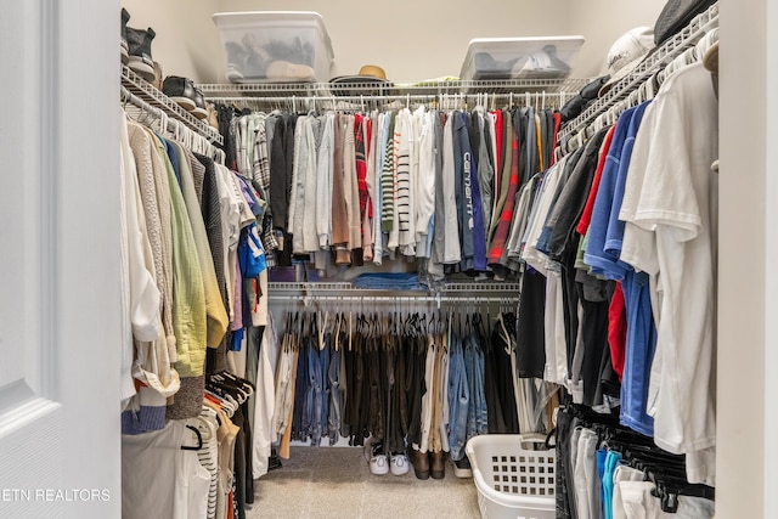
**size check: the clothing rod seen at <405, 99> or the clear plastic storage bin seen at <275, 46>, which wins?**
The clothing rod is larger.

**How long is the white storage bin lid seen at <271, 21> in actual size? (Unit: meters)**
That's around 0.53m.

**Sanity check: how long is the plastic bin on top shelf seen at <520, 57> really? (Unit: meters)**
Roughly 0.55m.

